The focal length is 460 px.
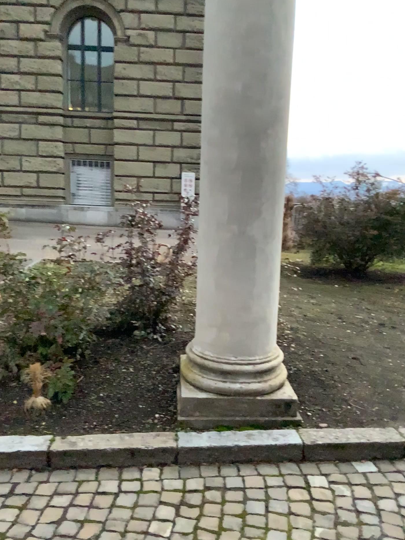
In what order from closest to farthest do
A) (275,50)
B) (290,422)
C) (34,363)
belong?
(275,50) < (290,422) < (34,363)

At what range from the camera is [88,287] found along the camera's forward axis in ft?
10.2

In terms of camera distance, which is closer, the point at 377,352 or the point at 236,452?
the point at 236,452

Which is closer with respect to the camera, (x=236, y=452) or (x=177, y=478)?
(x=177, y=478)

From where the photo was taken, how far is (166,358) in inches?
141

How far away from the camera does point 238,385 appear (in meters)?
2.78

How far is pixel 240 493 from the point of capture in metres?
2.31

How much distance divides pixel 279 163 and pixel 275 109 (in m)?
0.31

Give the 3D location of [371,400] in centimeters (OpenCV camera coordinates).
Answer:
(113, 87, 309)

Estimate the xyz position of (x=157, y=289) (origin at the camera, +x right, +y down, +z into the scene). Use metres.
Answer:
(-0.39, 0.17, 3.99)

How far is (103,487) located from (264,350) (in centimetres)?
120

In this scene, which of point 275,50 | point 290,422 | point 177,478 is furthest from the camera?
point 290,422

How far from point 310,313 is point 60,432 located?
2972 mm

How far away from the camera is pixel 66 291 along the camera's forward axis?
306 centimetres

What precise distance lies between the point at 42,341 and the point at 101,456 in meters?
1.20

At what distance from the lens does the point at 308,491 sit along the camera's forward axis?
2.33 meters

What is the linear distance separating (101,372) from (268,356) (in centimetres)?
124

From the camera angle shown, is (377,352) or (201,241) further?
(377,352)

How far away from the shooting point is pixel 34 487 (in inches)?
90.5

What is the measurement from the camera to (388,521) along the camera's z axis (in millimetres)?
2145

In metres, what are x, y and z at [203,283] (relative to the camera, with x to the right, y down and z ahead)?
(0.01, 0.08, 2.81)

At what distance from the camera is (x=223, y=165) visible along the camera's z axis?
2.65 metres

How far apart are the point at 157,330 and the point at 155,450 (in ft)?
4.88
